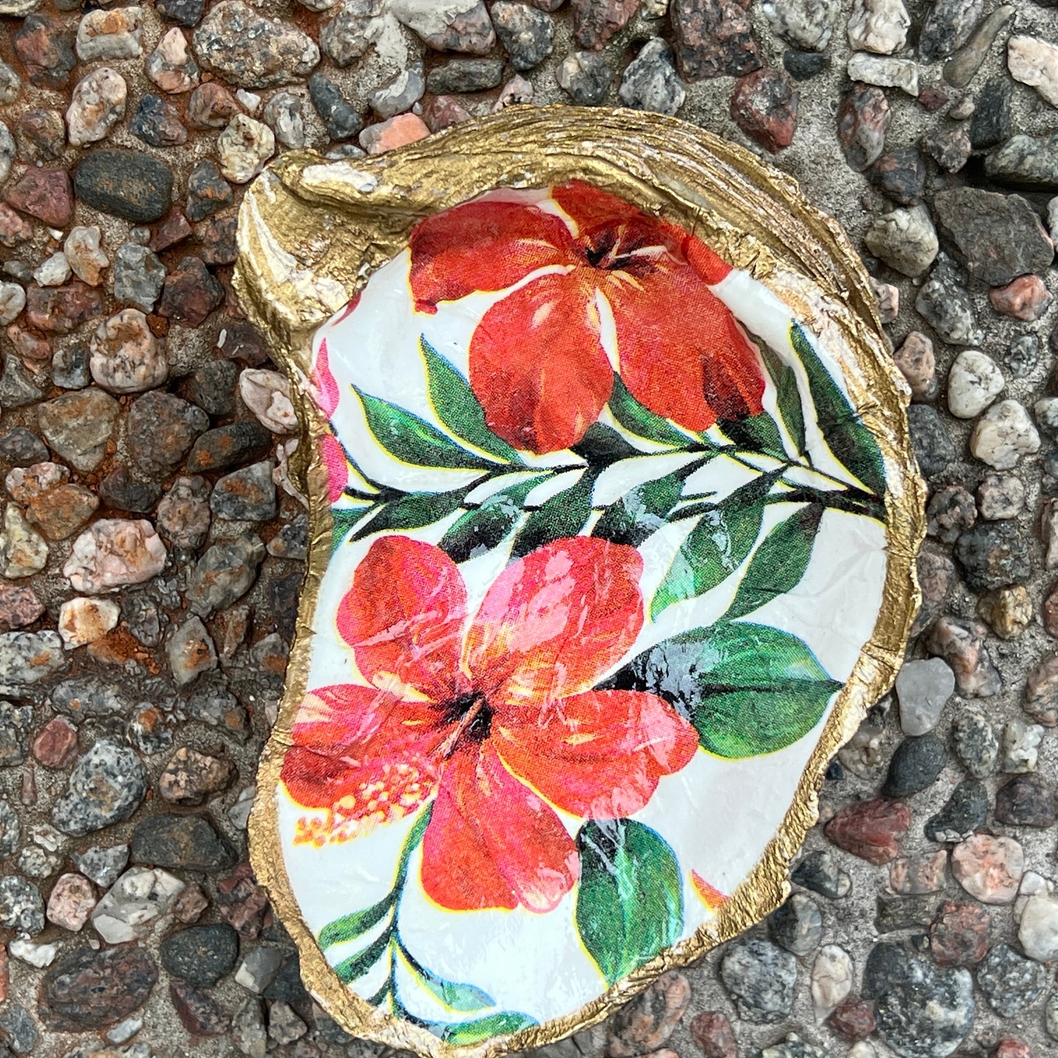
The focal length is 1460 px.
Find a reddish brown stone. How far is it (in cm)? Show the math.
Location: (95, 986)
Endpoints: (42, 1008), (154, 963)
Apparent span = √((154 − 42)² + (1008 − 963)²) = 121 px
Physical span ≈ 1.3 cm
Depth = focal length × physical span ÷ apparent span = 1460 × 1.3 ÷ 121 = 15.7 cm
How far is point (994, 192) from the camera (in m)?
0.148
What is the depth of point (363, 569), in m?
0.147
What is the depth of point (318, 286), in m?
0.129
